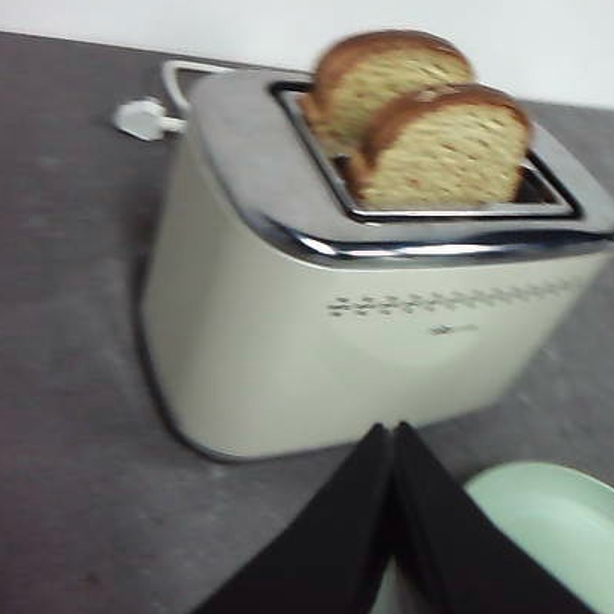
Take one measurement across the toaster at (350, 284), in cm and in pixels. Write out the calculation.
True size ≈ 24.6 cm
Edges: (156, 243), (552, 328)
Size in the image = √((552 − 156)² + (328 − 243)²) = 405 px
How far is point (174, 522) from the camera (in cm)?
37.1
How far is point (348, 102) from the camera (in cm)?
37.0
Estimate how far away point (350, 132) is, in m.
0.379
